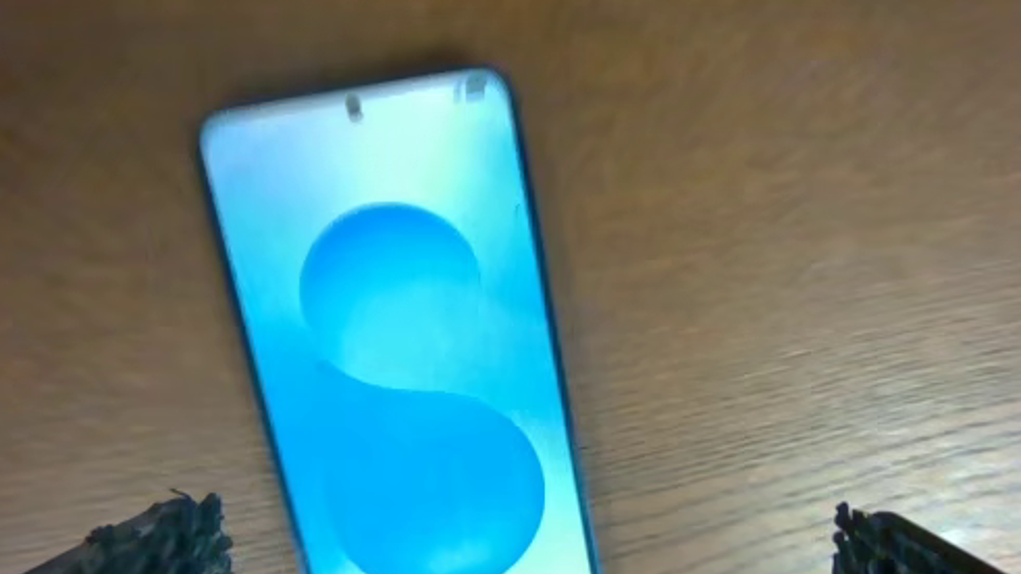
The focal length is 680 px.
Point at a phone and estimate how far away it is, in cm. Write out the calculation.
Position in the image: (371, 190)
Edges: (264, 409), (559, 354)
Span in the image = √((559 − 264)² + (409 − 354)²) = 300 px
True span ≈ 7.5 cm
Depth = focal length × true span / span in the image = 680 × 7.5 / 300 = 17.0 cm
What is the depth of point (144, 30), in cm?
16.1
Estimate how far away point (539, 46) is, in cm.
17.2
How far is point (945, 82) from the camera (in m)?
0.19
